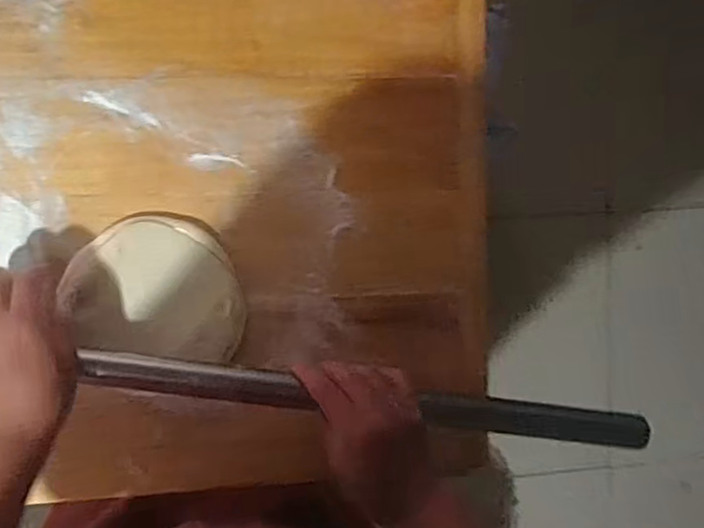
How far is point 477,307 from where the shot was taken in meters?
0.657

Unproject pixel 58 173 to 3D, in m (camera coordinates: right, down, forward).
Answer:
(-0.259, -0.081, 0.539)

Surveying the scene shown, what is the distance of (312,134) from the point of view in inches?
23.60

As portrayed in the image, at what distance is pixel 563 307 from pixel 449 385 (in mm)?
1368

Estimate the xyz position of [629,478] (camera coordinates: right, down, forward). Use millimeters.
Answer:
(714, 573, 1849)

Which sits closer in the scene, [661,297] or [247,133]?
[247,133]

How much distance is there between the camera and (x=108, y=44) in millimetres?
552

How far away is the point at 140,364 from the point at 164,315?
0.055m

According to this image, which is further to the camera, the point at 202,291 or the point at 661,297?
the point at 661,297

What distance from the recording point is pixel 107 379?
504 millimetres

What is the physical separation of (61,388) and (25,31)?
12.45 inches

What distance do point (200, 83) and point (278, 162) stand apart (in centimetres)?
9.9

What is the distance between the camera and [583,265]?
6.070 feet

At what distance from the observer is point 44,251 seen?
53.7 cm

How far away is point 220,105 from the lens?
0.580 meters

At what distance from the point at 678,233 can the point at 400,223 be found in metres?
1.760

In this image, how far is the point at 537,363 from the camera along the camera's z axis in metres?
2.011

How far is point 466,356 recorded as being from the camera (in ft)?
2.132

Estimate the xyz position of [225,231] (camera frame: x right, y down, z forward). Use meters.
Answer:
(-0.116, -0.029, 0.578)

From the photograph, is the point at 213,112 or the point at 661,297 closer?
the point at 213,112

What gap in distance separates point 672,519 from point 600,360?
447 millimetres
